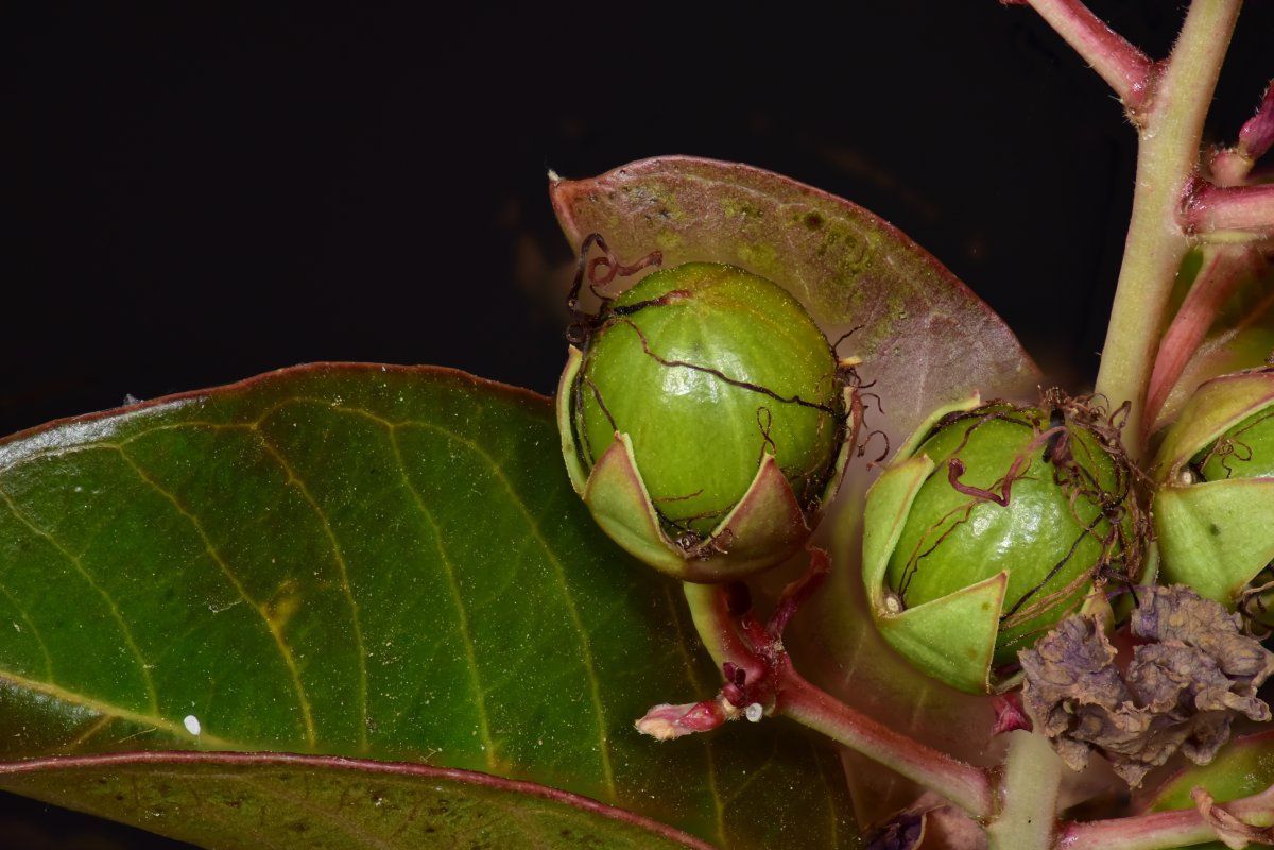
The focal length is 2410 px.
What's the actual width across the green fruit capsule at [703, 421]? 0.9 cm.
So how long's the pink branch stem at [822, 707]? 1.3 cm.
